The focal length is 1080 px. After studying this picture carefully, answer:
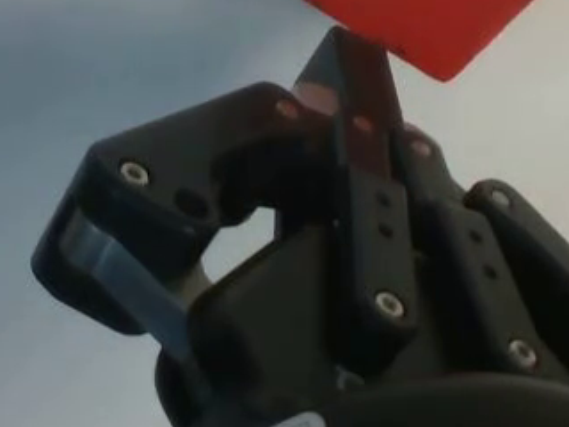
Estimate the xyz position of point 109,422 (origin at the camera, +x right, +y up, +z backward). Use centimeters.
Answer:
(-7.1, -8.5, -43.3)

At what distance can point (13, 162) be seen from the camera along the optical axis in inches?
12.97

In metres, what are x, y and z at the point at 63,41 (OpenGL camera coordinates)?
(-0.062, 0.048, -0.303)

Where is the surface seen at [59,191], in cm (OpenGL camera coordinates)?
(-7.2, 0.7, -34.2)

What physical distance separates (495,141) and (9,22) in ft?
0.537

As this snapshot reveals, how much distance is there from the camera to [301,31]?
0.317 metres

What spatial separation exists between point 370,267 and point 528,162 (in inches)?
9.26

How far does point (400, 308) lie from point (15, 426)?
1.011 ft

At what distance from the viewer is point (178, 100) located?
12.83 inches

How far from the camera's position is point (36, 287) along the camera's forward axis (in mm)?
371

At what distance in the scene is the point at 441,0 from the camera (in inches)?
9.18

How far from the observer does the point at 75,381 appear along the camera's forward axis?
41.0cm

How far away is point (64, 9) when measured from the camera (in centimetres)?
29.6

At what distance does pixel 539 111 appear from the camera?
14.13 inches

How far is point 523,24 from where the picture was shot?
0.332 metres
